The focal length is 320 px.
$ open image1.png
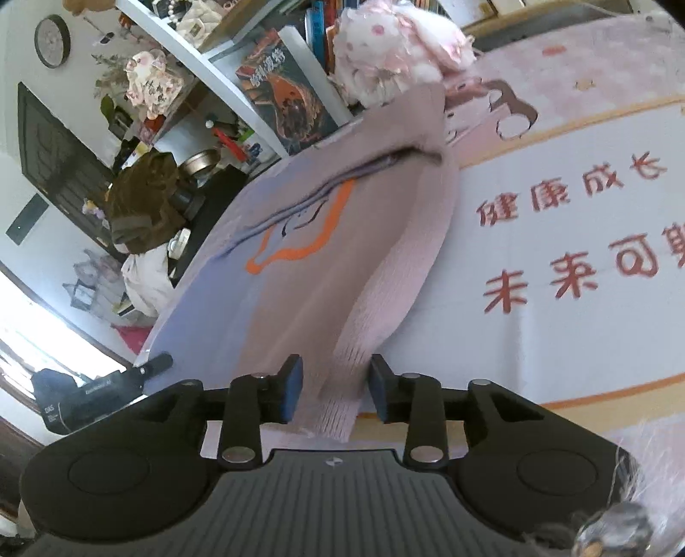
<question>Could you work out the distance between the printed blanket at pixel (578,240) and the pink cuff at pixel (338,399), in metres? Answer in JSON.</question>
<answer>{"estimate_m": 0.143}</answer>
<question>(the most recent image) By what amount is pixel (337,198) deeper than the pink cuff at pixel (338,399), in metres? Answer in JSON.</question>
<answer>{"estimate_m": 0.200}</answer>
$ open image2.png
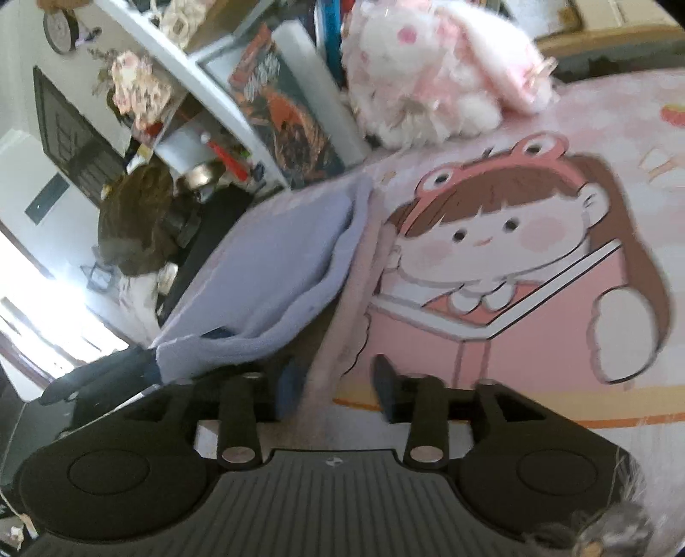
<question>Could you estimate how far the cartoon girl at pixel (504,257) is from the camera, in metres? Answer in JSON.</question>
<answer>{"estimate_m": 0.162}</answer>
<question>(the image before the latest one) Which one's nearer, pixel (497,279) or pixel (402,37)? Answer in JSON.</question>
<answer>{"estimate": "pixel (497,279)"}</answer>
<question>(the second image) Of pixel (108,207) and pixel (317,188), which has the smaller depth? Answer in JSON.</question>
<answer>{"estimate": "pixel (317,188)"}</answer>
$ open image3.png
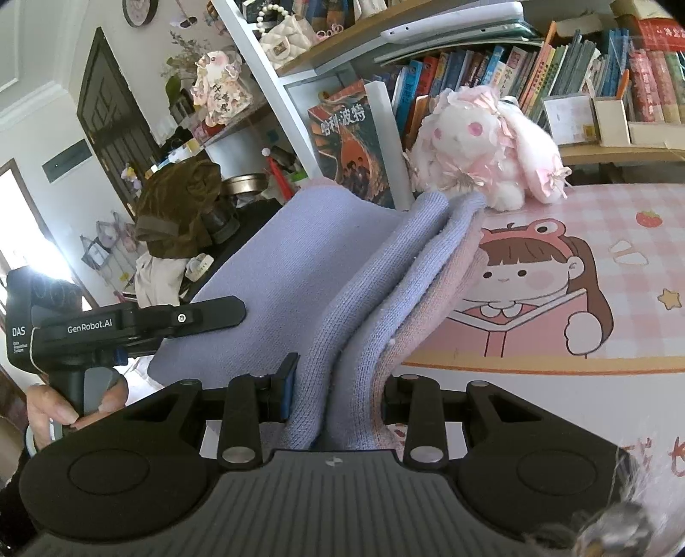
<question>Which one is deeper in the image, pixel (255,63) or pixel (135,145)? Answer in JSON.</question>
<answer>{"estimate": "pixel (135,145)"}</answer>
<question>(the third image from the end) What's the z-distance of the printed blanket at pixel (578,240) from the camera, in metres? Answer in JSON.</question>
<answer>{"estimate_m": 0.128}</answer>
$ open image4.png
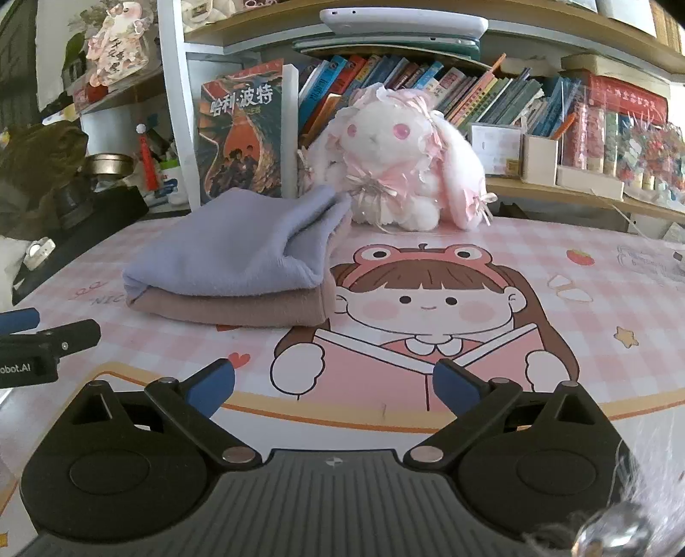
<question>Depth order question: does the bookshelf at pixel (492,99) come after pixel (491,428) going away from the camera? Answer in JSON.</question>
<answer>{"estimate": true}</answer>
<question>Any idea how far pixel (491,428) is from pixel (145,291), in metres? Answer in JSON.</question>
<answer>{"estimate_m": 0.270}</answer>
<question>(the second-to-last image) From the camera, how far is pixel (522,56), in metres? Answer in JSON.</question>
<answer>{"estimate_m": 0.344}</answer>
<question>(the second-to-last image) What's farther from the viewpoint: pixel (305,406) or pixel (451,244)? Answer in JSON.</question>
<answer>{"estimate": "pixel (451,244)"}</answer>
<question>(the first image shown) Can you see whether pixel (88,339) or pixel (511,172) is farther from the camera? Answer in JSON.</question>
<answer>{"estimate": "pixel (88,339)"}</answer>
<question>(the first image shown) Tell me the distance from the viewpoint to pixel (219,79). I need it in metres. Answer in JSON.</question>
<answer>{"estimate_m": 0.545}</answer>
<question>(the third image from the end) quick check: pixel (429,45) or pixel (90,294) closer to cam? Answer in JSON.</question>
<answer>{"estimate": "pixel (429,45)"}</answer>
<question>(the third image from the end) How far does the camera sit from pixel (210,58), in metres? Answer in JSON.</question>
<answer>{"estimate_m": 0.446}</answer>
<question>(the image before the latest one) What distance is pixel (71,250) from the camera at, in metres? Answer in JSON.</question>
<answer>{"estimate_m": 1.937}</answer>
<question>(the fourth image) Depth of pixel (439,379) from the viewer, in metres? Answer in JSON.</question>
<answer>{"estimate_m": 0.114}</answer>
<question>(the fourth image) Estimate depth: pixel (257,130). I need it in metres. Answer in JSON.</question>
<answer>{"estimate_m": 0.394}</answer>
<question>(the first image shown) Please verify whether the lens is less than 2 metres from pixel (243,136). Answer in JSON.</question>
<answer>{"estimate": true}</answer>
